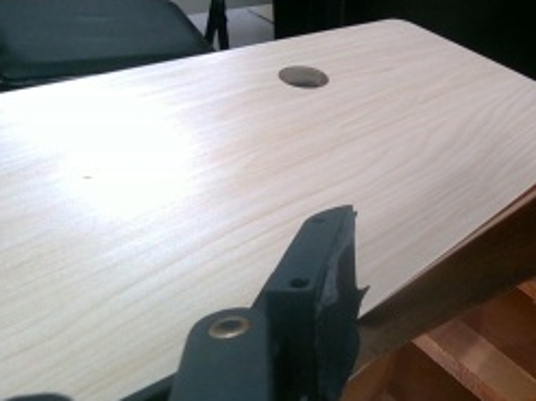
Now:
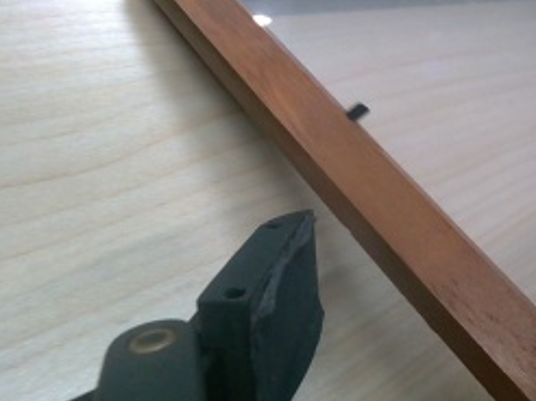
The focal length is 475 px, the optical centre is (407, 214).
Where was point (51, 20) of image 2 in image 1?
[23, 266]
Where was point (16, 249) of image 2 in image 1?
[5, 392]
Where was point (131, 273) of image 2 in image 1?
[68, 389]
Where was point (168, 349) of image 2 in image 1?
on the gripper
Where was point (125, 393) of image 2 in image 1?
on the gripper
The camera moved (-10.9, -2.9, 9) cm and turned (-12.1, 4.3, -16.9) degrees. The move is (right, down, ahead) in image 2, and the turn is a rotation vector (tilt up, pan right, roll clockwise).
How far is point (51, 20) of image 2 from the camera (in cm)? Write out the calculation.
Same point in image 1: (23, 266)
Lens distortion: small
With the camera's turn undone = (23, 266) rotated by (12.1, -4.3, 16.9) degrees = (-34, 36)
Shift in x = -34 − 51 = -85 px
Pixels from centre = -34 − 407 = -441 px
Depth = (focal length × move right − pixels from centre × move ahead) ÷ shift = (475 × (-10.9) − (-441) × 9) ÷ (-85) = (-5177.5 − (-3969)) ÷ (-85) = -1208.5 ÷ (-85) = 14.2 cm
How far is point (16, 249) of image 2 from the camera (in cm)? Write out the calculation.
Same point in image 1: (5, 392)
Lens distortion: too large to triangulate
Depth ≈ 10.4 cm
